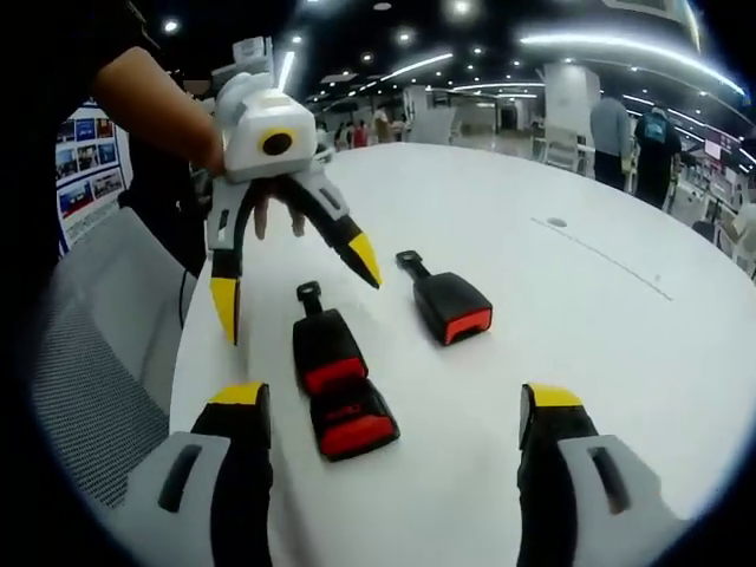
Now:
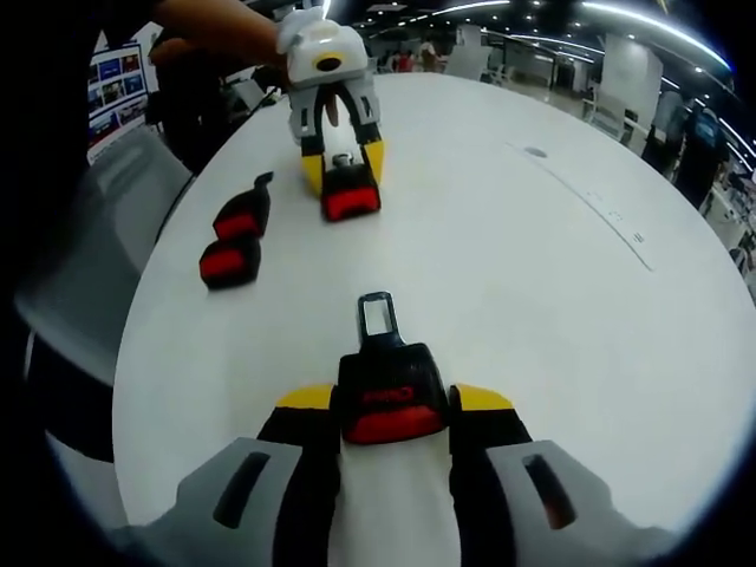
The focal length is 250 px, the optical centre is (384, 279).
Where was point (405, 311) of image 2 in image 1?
hidden
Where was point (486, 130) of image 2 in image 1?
[503, 208]
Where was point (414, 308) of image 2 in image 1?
hidden
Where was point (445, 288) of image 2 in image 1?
[578, 384]
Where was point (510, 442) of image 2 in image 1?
on the gripper
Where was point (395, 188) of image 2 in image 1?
hidden
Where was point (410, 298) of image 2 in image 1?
hidden
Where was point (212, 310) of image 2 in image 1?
[349, 483]
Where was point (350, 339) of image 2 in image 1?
hidden
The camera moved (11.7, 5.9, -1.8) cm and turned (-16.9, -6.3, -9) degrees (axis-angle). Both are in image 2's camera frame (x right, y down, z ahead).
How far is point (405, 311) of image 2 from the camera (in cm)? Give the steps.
In image 1: hidden, so can't triangulate
Depth ≈ 15.6 cm
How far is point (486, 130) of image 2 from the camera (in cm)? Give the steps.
In image 1: (503, 208)
Lens distortion: too large to triangulate
Depth ≈ 37.0 cm
